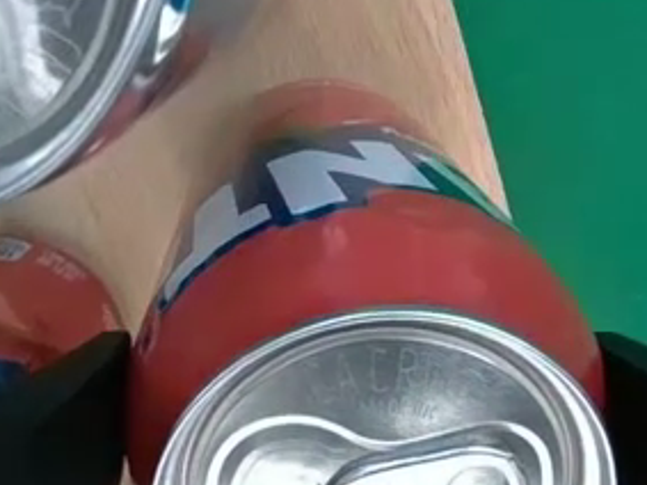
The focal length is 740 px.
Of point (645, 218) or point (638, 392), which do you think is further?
point (645, 218)

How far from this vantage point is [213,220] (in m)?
0.105

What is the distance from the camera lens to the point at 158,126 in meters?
0.192

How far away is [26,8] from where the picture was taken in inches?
2.36

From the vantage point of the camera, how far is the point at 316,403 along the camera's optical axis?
0.271 feet

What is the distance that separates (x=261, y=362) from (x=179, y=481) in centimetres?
1.7

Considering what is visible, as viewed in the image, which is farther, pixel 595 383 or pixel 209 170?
pixel 209 170

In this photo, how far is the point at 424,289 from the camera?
84 mm

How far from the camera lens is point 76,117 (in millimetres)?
63

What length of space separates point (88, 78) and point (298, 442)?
46 mm

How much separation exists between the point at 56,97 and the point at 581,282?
220 mm

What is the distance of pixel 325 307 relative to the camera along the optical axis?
8.2 centimetres

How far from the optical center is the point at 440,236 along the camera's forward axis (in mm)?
91

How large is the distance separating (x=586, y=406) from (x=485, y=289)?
0.017m

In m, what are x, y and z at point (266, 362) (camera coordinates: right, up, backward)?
(-0.006, -0.013, -0.080)

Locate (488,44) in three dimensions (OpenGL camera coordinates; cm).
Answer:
(5.0, 6.0, -22.6)

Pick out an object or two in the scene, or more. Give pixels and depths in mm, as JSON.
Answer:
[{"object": "red can", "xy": [380, 472], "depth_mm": 86}]

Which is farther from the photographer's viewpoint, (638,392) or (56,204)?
(56,204)
